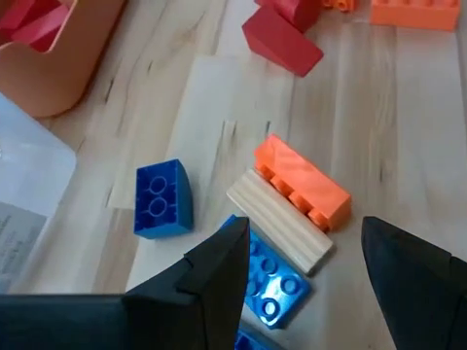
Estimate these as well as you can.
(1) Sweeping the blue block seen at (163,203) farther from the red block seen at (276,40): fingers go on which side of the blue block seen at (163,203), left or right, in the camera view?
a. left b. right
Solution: b
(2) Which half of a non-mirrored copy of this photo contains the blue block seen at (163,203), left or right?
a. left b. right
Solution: a
